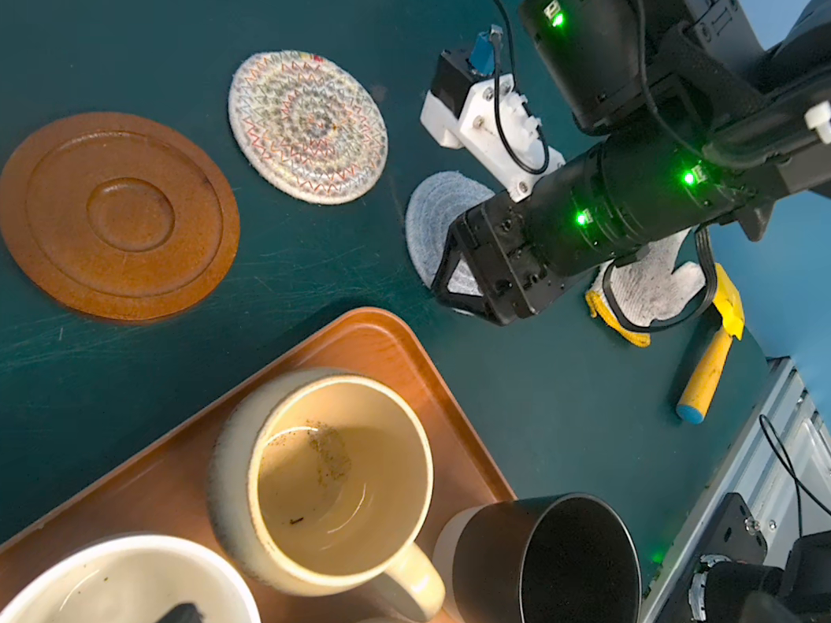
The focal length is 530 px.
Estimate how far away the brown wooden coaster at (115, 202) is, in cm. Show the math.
True size ~ 10.5 cm
Edge pixels: (97, 316), (137, 116)
Apparent size = sqrt((137 - 97)**2 + (316 - 116)**2) = 204 px
Depth = focal length * true size / apparent size = 530 * 10.5 / 204 = 27.3 cm
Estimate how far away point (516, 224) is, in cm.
29.7
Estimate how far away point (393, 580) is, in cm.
25.0
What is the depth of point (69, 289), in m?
0.258
